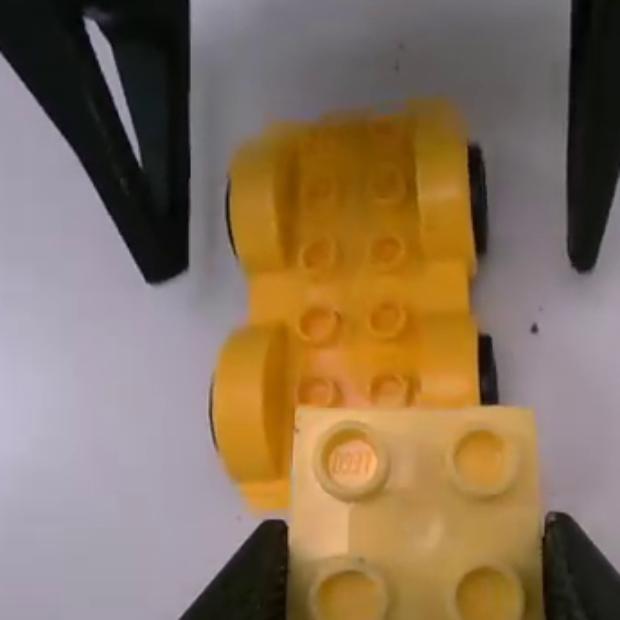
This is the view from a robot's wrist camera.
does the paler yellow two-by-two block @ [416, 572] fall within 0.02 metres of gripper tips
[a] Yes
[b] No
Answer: [a]
